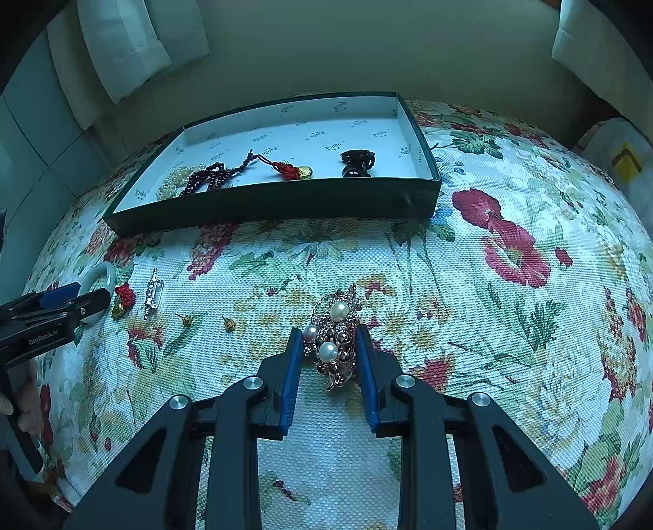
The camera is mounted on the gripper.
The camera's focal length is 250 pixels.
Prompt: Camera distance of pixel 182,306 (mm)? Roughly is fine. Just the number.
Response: 154

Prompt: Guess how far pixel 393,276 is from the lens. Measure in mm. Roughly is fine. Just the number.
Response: 148

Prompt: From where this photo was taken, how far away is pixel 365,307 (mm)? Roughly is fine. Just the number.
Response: 138

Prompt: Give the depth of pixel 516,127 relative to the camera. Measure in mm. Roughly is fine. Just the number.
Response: 314

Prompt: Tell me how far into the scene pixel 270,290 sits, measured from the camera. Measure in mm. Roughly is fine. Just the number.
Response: 153

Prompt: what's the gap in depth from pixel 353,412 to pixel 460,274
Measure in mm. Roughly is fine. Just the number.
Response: 36

